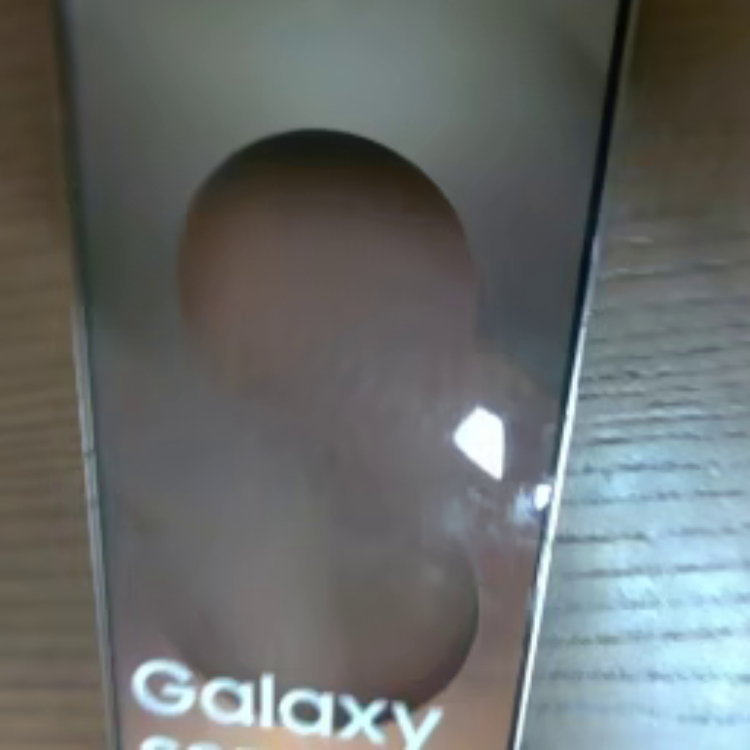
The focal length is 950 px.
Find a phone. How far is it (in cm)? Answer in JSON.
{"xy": [345, 89], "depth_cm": 12.6}
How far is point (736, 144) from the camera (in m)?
0.135
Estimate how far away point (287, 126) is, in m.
0.129
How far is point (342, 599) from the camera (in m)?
0.162
